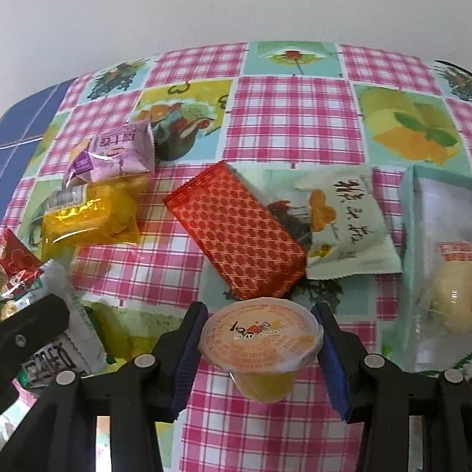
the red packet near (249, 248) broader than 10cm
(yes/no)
No

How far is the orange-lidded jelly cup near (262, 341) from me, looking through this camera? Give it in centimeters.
Estimated at 9.1cm.

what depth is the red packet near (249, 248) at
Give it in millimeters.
Its depth is about 185mm.

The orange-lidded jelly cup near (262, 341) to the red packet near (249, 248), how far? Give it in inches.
3.9in or so.

